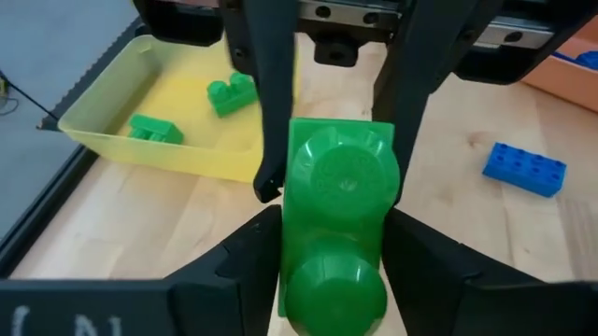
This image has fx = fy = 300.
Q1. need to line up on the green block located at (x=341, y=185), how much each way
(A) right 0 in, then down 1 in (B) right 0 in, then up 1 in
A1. B

